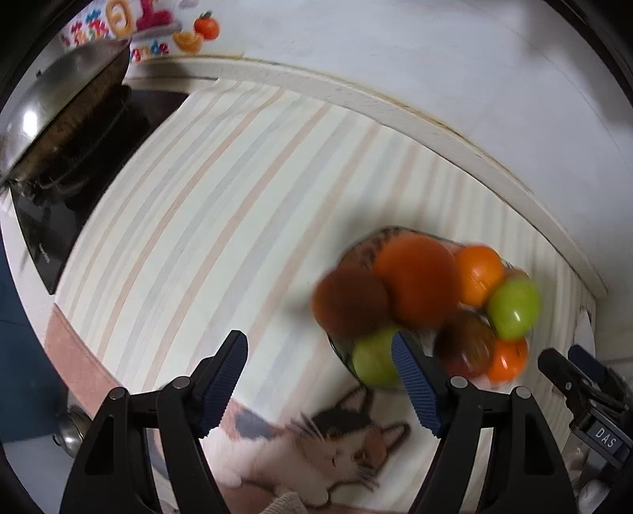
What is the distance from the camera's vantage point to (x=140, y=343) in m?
0.199

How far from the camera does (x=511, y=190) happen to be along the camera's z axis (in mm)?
270

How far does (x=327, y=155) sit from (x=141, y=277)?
260 mm

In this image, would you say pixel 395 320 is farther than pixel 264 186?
No

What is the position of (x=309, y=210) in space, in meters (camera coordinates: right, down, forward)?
(-0.008, -0.062, 0.254)

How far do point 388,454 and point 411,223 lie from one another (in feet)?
0.855

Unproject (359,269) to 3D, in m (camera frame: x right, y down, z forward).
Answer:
(0.029, 0.001, 0.167)

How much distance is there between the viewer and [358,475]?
183 millimetres

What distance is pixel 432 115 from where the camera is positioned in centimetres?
25.7

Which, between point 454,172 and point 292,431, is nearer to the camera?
point 292,431

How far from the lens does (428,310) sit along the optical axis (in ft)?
0.540

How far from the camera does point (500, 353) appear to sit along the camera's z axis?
0.181 m

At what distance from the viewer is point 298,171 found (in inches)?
10.44

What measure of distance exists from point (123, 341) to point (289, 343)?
191 millimetres

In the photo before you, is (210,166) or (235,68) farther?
(235,68)

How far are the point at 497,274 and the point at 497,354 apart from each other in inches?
3.19

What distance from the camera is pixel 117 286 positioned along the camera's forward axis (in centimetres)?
21.1

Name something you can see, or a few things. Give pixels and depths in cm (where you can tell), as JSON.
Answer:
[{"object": "black stove", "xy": [44, 222]}, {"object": "green apple", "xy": [372, 362], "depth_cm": 15.8}, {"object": "steel wok", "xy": [59, 107]}, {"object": "plate", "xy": [364, 247], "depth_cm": 21.9}]
